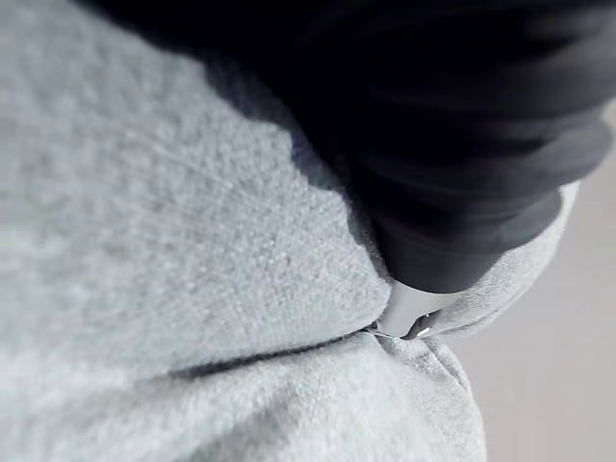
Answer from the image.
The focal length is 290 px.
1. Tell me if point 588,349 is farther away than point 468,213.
yes
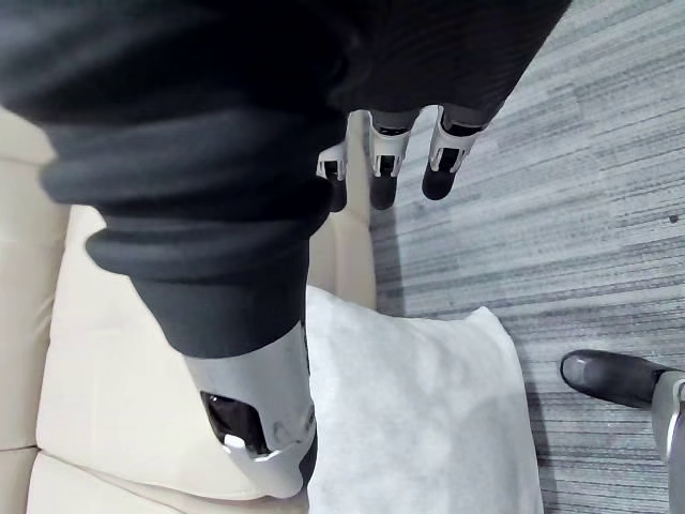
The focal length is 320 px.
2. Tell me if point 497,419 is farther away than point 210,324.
yes
